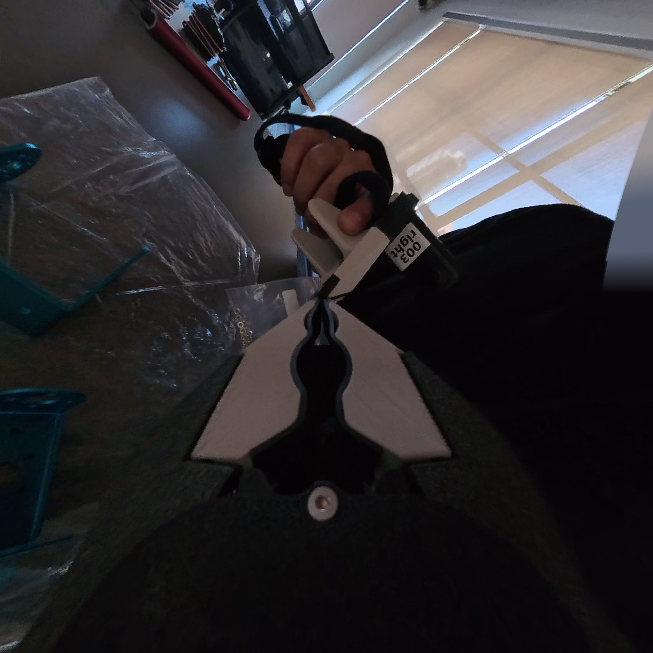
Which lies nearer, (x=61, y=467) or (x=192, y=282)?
(x=61, y=467)

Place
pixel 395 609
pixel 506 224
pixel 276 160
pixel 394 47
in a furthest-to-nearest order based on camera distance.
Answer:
pixel 394 47 → pixel 506 224 → pixel 276 160 → pixel 395 609

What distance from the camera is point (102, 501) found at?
10.7 centimetres

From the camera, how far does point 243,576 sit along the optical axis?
0.140 feet

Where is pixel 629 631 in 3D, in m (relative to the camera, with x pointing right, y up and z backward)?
(0.166, -0.168, -0.150)

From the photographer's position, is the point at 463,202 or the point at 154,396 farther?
the point at 463,202

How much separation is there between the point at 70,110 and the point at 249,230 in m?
0.159

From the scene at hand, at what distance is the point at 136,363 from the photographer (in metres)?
0.140

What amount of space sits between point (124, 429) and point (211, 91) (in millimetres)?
451

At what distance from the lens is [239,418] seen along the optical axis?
0.072 meters

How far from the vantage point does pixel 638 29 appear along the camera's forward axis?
189.0cm

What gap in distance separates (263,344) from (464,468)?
0.071 m

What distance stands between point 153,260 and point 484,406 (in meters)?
0.273

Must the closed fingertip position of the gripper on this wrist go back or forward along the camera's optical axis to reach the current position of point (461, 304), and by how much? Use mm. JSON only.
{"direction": "forward", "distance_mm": 129}

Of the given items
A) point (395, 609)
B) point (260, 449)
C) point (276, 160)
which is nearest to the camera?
point (395, 609)

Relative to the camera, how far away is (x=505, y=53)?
2.732 metres

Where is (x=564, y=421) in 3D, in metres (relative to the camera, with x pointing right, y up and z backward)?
(0.176, -0.071, -0.203)

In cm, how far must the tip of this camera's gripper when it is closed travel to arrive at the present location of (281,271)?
19.6

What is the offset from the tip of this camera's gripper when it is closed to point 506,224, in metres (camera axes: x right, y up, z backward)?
(0.220, 0.109, -0.182)

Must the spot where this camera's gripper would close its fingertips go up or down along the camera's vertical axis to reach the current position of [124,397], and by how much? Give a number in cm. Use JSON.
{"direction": "down", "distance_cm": 4.8}

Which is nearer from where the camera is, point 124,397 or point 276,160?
point 124,397

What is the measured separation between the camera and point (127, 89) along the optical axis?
22.3 centimetres

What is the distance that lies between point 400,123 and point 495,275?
389.3cm

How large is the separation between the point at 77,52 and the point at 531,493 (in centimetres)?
34.3

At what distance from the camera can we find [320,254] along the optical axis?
0.201 metres

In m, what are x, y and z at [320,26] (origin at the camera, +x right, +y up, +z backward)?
(-0.097, 4.647, -4.242)

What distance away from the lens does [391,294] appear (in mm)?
338
